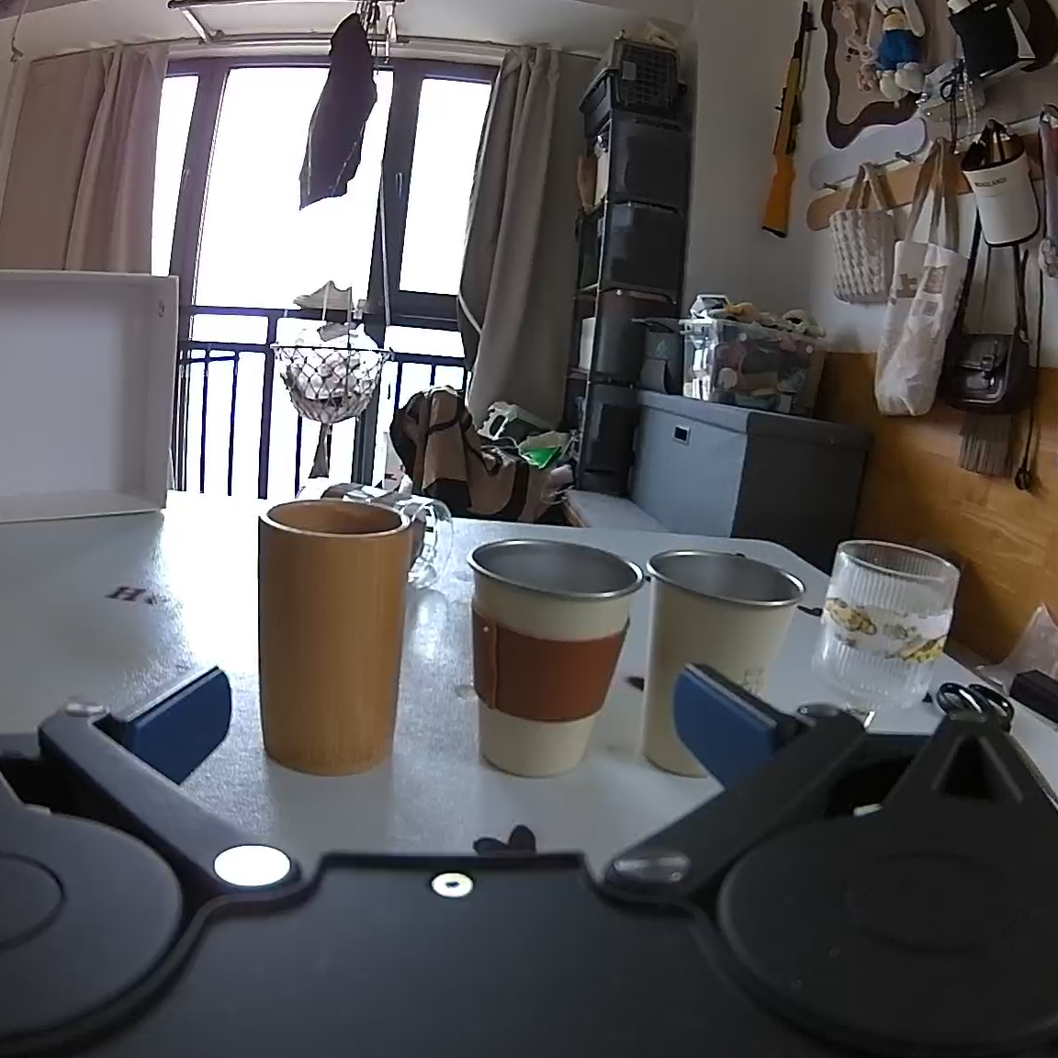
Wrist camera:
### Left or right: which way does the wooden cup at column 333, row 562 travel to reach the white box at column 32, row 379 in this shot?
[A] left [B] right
A

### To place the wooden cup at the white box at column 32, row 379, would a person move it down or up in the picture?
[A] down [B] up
B

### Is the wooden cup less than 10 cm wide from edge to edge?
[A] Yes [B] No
A

